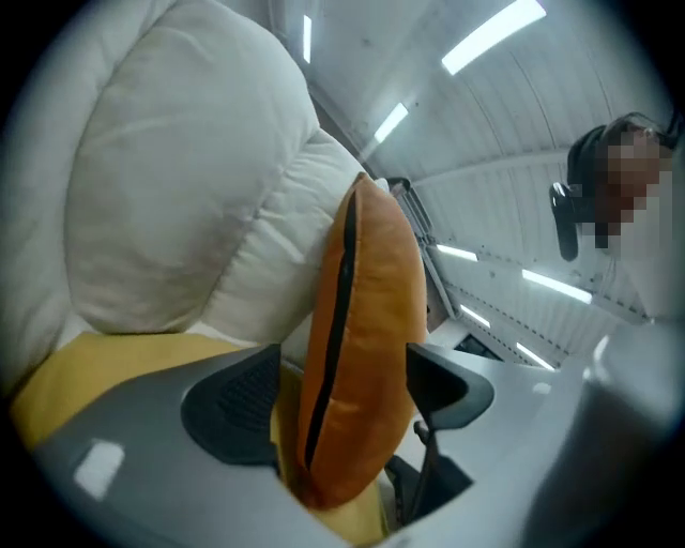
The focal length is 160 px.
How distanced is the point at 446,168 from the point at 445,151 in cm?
27.2

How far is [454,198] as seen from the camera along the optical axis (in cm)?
221.7

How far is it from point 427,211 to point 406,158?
3.647ft

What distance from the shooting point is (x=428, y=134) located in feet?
5.590

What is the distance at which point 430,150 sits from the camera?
1892mm

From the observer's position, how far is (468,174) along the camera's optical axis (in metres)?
1.728

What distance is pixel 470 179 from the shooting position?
174.9 cm

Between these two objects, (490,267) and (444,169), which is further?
(490,267)

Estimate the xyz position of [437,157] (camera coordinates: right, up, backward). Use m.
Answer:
(1.390, 1.691, -1.908)

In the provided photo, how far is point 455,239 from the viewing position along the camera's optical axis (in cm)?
284.1

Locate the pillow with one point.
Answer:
(364, 320)

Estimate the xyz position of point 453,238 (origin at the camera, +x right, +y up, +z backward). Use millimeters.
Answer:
(2211, 675, -2862)

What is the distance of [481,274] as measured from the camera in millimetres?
2812

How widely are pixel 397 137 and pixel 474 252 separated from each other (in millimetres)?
2503

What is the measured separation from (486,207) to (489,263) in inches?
47.01

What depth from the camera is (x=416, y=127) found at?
5.734 ft
